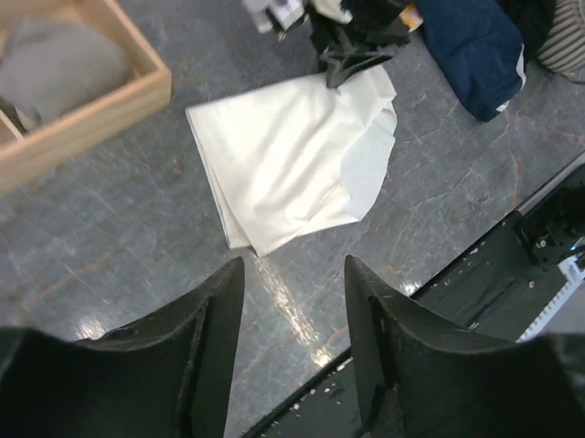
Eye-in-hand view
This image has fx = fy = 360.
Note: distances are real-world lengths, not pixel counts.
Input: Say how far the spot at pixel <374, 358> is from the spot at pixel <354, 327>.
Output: 3.0 cm
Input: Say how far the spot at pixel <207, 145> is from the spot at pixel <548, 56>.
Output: 50.0 cm
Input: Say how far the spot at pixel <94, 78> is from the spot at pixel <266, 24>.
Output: 13.2 cm
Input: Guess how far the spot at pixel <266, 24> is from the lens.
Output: 23.5 cm
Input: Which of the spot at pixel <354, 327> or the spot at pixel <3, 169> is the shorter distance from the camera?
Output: the spot at pixel <354, 327>
